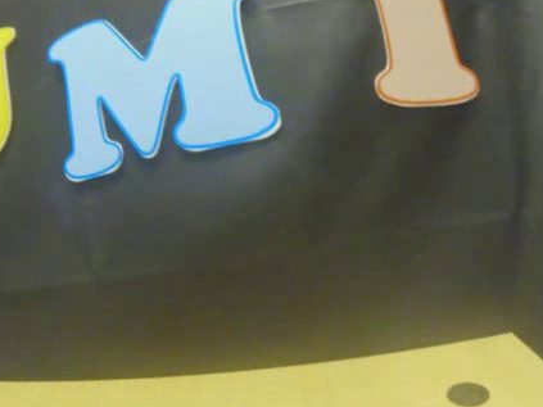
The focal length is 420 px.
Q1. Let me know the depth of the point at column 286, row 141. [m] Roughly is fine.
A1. roughly 0.56 metres

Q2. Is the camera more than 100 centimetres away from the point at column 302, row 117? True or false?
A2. false

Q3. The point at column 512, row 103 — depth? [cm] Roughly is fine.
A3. roughly 53 centimetres

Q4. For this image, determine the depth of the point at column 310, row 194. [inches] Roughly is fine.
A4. roughly 22 inches

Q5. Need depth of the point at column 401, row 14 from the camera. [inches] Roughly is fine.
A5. roughly 21 inches

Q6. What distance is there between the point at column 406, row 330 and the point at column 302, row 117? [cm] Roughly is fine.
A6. roughly 38 centimetres

